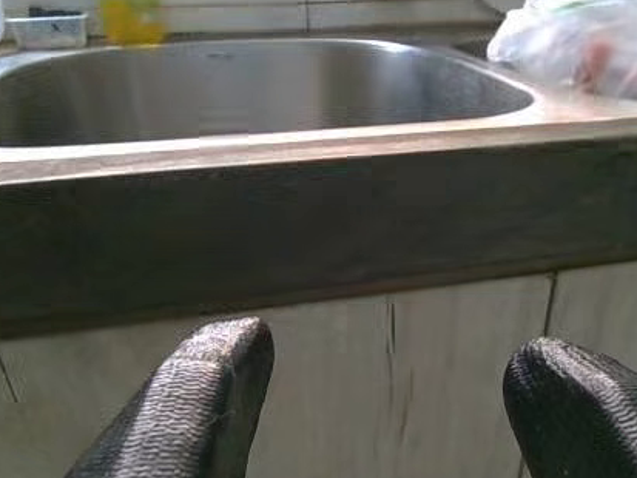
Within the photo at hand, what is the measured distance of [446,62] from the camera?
2.117ft

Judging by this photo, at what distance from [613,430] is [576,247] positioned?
12.51 inches

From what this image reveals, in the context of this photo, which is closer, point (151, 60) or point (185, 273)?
point (185, 273)

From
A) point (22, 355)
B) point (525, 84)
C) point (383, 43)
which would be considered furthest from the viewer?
point (383, 43)

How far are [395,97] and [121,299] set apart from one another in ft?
1.61

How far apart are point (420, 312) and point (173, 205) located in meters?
0.16

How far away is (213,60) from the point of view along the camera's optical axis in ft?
2.51

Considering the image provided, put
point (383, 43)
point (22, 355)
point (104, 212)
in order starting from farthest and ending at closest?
point (383, 43) > point (22, 355) > point (104, 212)

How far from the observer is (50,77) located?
66.3cm

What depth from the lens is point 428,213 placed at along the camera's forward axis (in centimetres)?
33.3

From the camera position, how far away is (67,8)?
2.520 feet

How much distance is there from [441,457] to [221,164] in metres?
0.28

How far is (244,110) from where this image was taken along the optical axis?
2.603 ft

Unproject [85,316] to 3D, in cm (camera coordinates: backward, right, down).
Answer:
(-32.8, -12.1, 4.1)

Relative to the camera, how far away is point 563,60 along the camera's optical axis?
1.701 feet

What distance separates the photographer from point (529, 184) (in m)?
0.34

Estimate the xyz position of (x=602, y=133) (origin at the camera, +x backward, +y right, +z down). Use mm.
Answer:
(-344, 158, -59)

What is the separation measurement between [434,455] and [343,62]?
0.49 metres

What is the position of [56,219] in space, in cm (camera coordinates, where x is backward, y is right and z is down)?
(-30.0, -12.3, -0.9)

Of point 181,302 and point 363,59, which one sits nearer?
point 181,302

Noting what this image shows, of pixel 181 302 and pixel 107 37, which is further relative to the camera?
pixel 107 37

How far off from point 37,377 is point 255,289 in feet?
0.45

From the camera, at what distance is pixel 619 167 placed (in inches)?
13.58
